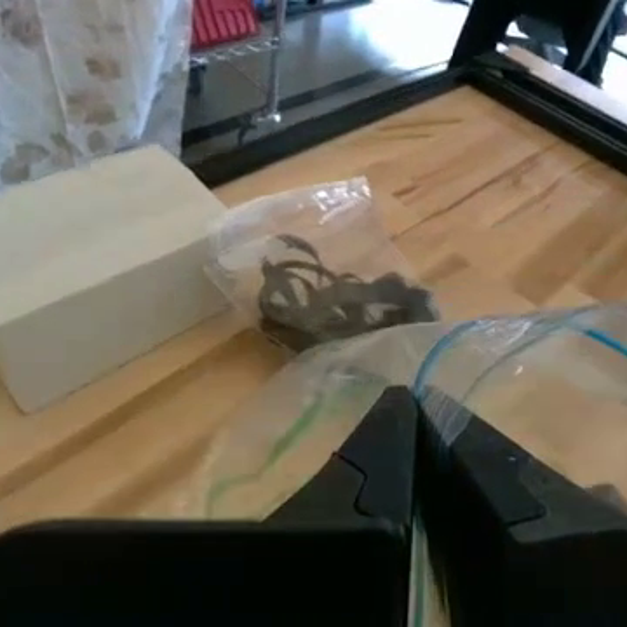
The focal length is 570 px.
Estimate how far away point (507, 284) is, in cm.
48.5
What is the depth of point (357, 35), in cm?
301.5
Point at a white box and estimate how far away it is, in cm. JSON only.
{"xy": [68, 258], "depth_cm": 31.6}
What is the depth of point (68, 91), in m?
1.294
